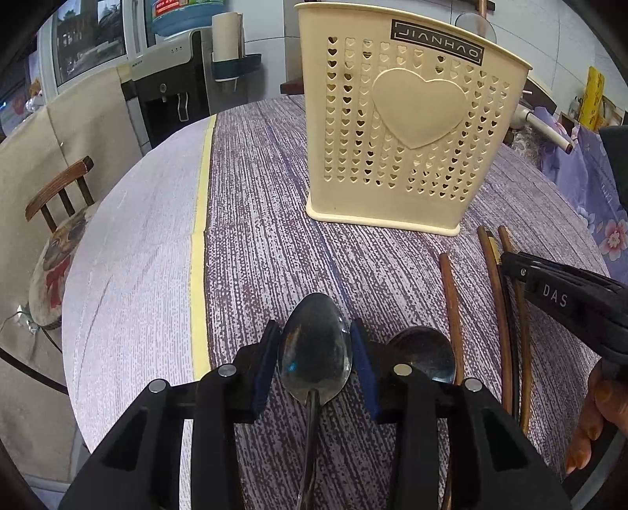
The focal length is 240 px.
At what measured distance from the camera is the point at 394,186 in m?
0.153

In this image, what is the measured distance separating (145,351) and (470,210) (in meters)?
0.296

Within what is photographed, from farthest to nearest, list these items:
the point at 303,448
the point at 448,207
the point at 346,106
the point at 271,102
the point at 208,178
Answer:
the point at 271,102
the point at 208,178
the point at 448,207
the point at 346,106
the point at 303,448

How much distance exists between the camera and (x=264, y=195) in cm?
20.4

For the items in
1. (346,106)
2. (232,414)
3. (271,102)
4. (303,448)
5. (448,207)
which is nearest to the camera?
(232,414)

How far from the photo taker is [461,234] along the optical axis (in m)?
0.179

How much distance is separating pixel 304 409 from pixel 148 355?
0.098m

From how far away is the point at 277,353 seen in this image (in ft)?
0.351

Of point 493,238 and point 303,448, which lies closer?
point 303,448

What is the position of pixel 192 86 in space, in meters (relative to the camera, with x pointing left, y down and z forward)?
(0.359, -0.517, 0.494)

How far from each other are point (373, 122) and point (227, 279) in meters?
0.133

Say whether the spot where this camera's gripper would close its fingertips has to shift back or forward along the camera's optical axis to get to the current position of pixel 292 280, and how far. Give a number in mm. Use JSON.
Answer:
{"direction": "forward", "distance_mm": 19}

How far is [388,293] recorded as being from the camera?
14.5 cm

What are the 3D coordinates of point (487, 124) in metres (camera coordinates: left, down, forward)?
(-0.104, -0.084, 0.100)

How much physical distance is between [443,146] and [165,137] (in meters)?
0.947

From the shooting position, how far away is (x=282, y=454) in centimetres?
8.7

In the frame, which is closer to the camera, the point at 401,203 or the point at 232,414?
the point at 232,414

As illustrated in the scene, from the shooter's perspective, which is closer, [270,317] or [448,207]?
[270,317]

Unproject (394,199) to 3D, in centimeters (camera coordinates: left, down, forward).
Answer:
(-5.7, -4.6, 16.2)

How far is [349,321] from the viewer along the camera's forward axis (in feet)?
0.434

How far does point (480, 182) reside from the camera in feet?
0.446

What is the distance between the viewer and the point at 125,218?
0.633ft

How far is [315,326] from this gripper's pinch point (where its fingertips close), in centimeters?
2.5

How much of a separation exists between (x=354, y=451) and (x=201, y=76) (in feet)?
2.689

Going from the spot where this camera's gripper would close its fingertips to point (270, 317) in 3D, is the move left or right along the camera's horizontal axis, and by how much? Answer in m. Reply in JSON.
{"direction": "left", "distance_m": 0.025}

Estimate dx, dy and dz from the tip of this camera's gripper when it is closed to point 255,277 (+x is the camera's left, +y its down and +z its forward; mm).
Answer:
(38, -26, 20)

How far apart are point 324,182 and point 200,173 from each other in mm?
160
